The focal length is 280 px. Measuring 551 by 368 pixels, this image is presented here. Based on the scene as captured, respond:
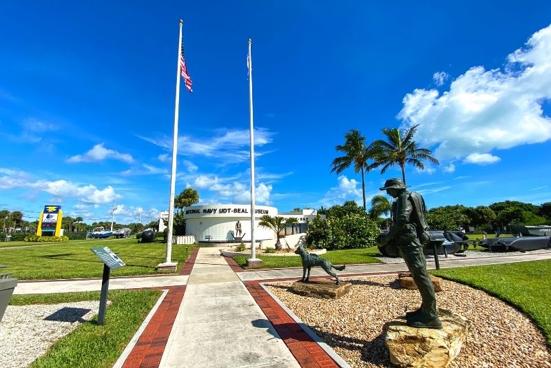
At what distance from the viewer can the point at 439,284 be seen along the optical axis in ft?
23.4

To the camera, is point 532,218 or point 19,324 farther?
point 532,218

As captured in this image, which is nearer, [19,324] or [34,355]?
[34,355]

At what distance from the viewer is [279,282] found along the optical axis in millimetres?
9031

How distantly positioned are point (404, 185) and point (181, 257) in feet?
48.5

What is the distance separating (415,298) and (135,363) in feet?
19.5

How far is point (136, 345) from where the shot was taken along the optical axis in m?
4.24

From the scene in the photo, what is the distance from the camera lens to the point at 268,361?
3680mm

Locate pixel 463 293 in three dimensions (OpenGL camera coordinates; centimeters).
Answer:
(471, -273, -696)

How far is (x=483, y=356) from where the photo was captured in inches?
146

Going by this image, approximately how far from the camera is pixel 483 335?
431 centimetres

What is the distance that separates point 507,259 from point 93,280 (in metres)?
17.9

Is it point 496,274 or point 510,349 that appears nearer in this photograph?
point 510,349

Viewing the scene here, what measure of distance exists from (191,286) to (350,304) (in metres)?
4.95

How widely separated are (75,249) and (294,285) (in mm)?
22757

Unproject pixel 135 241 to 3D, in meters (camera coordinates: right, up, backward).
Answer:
(-17.61, -7.23, -35.00)

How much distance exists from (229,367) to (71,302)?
5.47 meters

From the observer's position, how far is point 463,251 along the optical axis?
53.6 ft

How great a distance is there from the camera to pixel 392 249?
4.05 m

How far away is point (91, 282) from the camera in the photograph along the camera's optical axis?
934cm

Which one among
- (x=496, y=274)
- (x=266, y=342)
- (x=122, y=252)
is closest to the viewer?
(x=266, y=342)

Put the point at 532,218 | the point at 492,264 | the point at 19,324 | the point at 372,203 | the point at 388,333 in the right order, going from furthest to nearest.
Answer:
the point at 532,218
the point at 372,203
the point at 492,264
the point at 19,324
the point at 388,333

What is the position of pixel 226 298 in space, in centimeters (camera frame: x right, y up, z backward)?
(-122, -288, -699)
